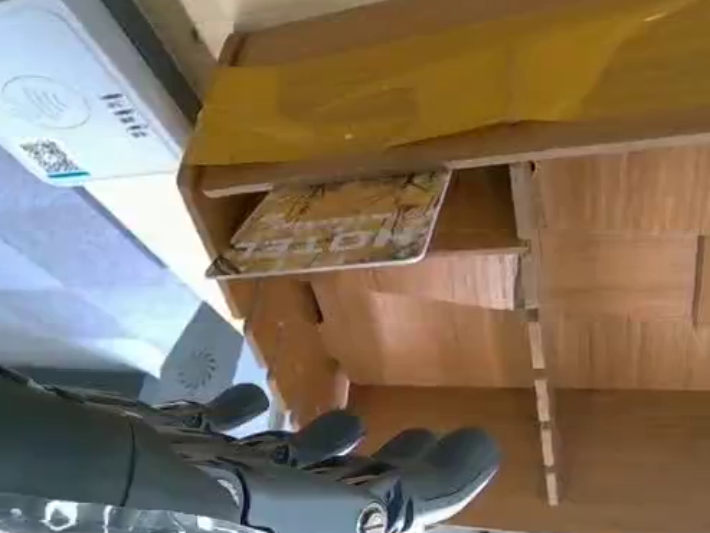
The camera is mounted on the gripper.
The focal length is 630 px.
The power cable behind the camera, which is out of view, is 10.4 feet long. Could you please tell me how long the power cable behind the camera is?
The power cable is 10.4 feet long.
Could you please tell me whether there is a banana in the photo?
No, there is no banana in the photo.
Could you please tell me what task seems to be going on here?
A robot hand seems to be reaching to take a card from, or place it in, a wooden rack.
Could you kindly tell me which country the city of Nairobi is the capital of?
Nairobi is the capital of Kenya.
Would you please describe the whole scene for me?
A dark robotic hand reaches in from the lower left towards a wooden rack with compartments and a strip of yellowish tape along its top. A patterned card with large pale lettering sticks out of one compartment. To the left is a white device with a contactless-style symbol and a QR code.
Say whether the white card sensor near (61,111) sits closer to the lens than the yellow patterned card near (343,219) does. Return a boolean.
false
